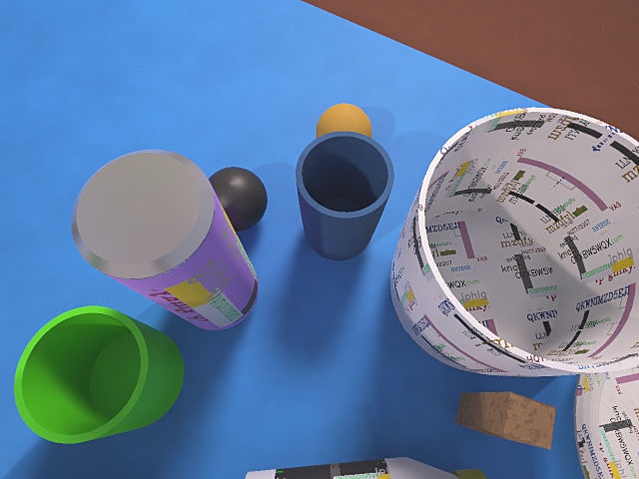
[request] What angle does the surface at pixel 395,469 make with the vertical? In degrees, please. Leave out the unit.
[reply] 30
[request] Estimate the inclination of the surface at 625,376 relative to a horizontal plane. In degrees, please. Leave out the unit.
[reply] 0
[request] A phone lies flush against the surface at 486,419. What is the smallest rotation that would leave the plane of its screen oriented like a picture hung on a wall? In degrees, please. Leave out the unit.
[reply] 0
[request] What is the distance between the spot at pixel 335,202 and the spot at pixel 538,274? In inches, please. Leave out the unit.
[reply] 6
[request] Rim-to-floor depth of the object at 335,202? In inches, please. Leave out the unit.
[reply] 3
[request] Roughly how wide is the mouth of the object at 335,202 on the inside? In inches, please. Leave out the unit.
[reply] 2
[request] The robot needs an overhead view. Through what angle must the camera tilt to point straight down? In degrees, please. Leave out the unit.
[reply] 20
